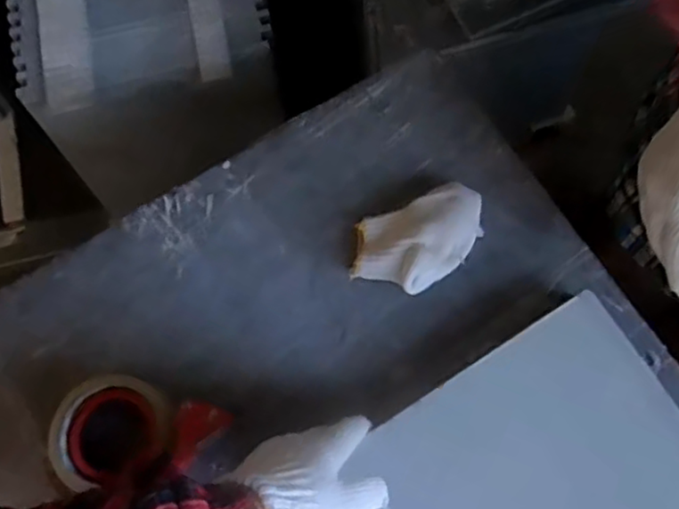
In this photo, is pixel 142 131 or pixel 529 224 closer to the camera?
pixel 529 224

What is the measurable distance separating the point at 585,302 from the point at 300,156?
10.99 inches

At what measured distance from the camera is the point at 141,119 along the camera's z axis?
0.838m

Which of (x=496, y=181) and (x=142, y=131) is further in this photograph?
(x=142, y=131)

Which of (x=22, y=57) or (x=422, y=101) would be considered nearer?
(x=422, y=101)

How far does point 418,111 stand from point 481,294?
183mm

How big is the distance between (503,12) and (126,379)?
55.2 cm

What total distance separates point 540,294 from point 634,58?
66.9cm

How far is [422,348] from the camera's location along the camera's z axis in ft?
1.870

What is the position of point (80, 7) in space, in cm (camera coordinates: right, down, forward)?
(-31.8, -30.4, 82.5)

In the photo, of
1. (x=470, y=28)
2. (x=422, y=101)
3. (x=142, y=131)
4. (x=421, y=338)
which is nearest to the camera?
(x=421, y=338)

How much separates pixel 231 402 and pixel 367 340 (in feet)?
0.417

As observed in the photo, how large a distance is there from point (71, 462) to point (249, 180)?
27.9cm

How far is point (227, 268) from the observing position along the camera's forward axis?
594mm

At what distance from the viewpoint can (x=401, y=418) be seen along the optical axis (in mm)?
524

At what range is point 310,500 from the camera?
1.342ft

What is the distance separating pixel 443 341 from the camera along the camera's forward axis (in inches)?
22.55

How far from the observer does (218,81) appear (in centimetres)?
79.5

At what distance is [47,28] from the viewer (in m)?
0.806

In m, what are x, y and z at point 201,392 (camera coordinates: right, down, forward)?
(-0.116, 0.117, 0.567)

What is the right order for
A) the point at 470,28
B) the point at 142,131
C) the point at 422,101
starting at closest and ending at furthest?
the point at 422,101, the point at 470,28, the point at 142,131

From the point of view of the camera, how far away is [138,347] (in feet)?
1.895

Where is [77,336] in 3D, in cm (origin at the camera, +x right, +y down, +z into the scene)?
(-22.5, 7.1, 57.8)
